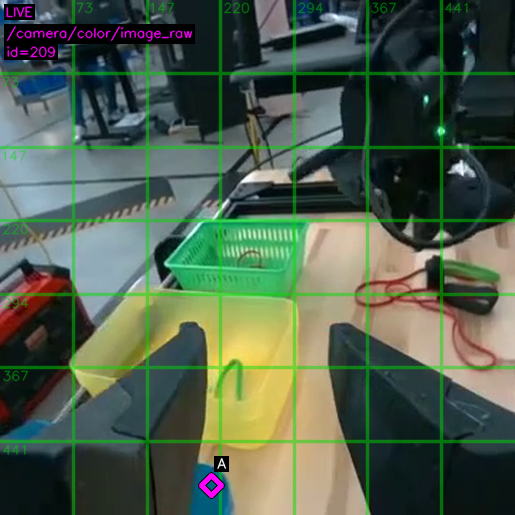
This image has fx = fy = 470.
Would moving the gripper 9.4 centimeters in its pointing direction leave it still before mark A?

yes

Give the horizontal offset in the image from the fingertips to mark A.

Estimate: 2.1 centimeters to the left.

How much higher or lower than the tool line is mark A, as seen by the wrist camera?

Mark A is 18.2 centimeters down.

